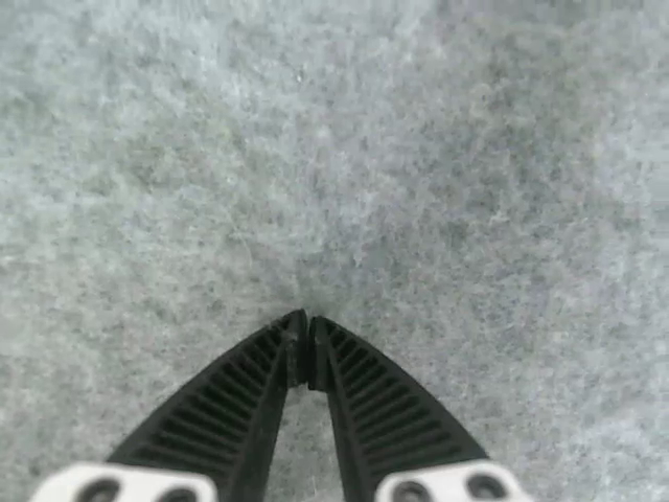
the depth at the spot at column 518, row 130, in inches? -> 5 inches.
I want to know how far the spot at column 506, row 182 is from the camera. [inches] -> 5 inches.
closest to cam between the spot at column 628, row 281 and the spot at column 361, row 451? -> The spot at column 361, row 451.
